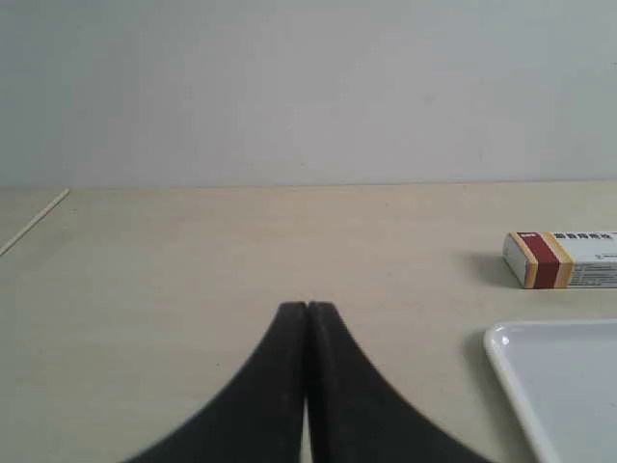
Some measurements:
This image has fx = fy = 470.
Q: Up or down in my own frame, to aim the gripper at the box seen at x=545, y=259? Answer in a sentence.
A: You'd move down.
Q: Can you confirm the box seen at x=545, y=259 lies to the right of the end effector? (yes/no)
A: Yes.
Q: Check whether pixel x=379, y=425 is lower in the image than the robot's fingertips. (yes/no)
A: Yes.
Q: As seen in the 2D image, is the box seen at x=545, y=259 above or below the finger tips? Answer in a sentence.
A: In the 2D image, the box seen at x=545, y=259 is above the finger tips.
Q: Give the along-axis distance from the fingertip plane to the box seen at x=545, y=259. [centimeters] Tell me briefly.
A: About 31.0cm, forward only.
